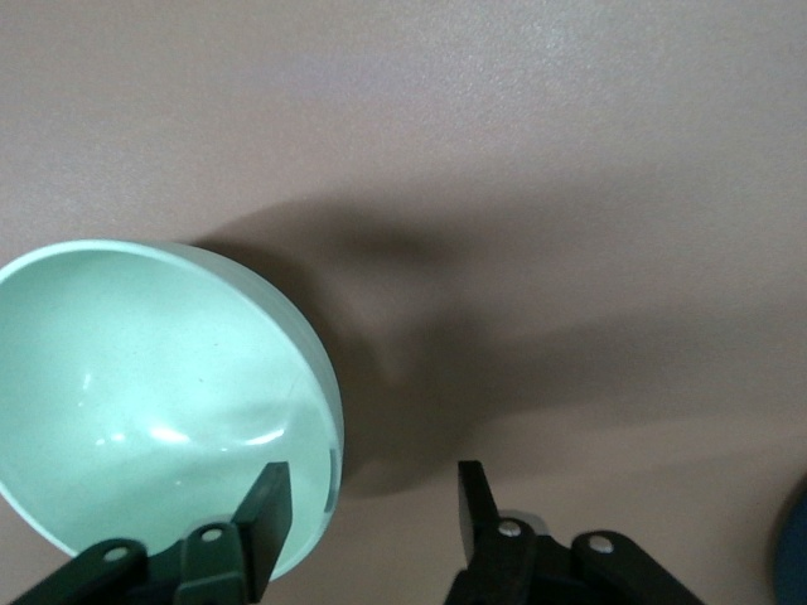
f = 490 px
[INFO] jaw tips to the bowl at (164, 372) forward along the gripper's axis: 6 centimetres
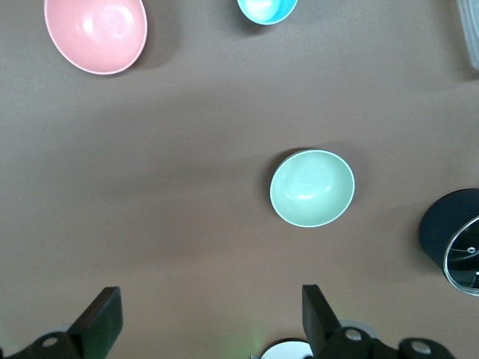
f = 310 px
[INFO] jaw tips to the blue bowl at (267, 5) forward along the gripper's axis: 31 centimetres
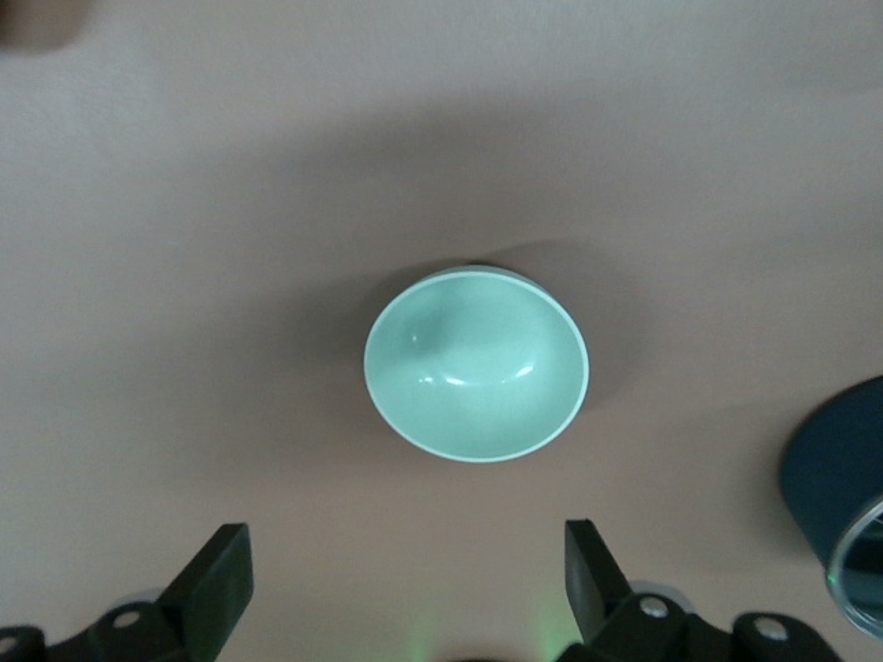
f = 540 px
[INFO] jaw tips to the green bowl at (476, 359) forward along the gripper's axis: 22 centimetres
